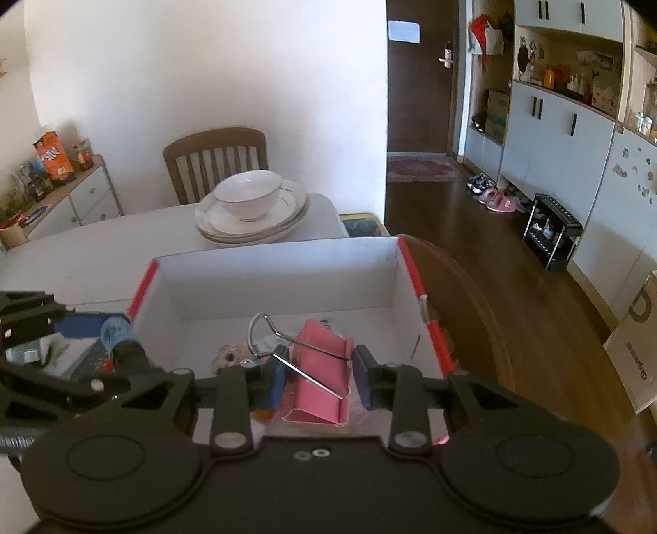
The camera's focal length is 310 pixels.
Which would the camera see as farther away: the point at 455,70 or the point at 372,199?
the point at 455,70
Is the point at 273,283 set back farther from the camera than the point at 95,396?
yes
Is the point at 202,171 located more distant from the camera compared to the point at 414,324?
yes
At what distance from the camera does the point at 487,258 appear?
160.1 cm
